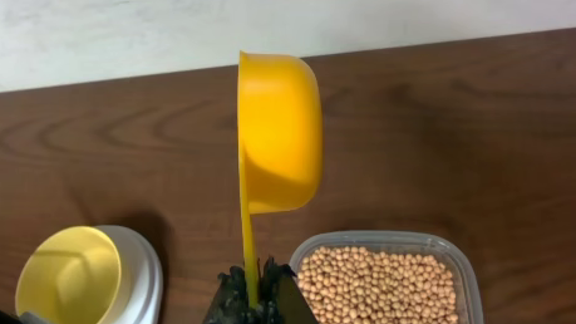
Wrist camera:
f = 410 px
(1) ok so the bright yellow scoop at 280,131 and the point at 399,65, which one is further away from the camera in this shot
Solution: The point at 399,65
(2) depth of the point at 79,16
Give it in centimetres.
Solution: 52.6cm
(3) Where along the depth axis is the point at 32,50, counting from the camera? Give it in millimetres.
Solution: 579mm
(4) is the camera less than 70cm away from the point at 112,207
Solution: Yes
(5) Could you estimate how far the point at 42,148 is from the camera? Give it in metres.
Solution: 0.592m
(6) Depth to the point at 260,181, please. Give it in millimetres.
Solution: 112mm
